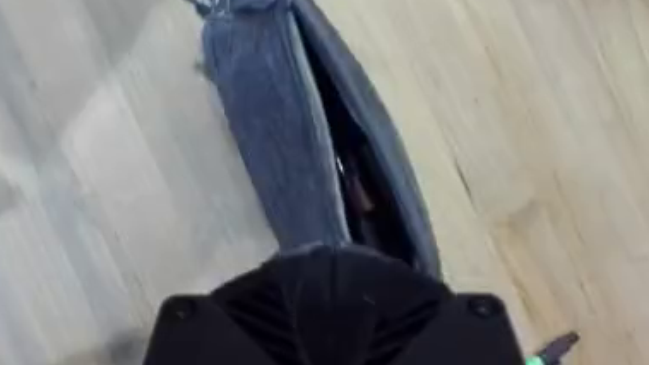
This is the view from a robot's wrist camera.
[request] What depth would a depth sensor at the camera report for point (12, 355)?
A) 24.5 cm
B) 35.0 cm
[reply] B
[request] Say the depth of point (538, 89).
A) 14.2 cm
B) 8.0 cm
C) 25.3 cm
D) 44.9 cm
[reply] D
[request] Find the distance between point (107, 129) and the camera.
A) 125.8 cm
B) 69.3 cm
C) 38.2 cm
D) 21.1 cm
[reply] C
